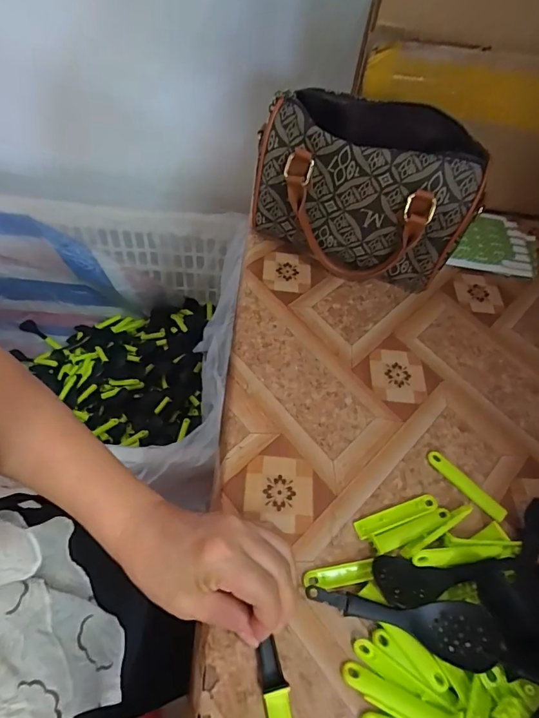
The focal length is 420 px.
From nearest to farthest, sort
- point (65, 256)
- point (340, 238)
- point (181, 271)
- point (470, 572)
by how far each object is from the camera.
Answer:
point (470, 572) → point (340, 238) → point (65, 256) → point (181, 271)

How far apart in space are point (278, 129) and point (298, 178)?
5.8cm

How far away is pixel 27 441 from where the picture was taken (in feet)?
1.006

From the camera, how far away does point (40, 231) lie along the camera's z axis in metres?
1.043

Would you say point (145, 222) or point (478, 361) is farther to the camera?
point (145, 222)

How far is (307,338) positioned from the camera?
1.509 ft

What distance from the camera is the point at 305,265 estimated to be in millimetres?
528

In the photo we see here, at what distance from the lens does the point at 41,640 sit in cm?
32.3

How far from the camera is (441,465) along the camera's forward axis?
0.389m

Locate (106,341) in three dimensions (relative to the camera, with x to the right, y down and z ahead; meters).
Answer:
(-0.480, -0.050, 1.247)

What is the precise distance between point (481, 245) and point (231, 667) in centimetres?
55.9

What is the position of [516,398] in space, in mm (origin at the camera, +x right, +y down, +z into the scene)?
(259, 42, 445)

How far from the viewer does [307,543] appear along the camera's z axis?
1.109 ft

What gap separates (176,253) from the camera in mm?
1134

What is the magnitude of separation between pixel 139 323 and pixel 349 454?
3.410ft

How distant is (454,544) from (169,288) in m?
1.039

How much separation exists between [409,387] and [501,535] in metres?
0.154

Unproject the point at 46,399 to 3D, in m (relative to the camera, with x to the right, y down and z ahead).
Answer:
(-0.172, 0.032, 0.328)

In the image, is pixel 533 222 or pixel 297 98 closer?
pixel 297 98

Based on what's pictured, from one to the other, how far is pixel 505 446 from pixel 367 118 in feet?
1.201

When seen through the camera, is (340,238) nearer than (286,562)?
No

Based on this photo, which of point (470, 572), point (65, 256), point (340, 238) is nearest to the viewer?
point (470, 572)

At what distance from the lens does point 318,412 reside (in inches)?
16.12
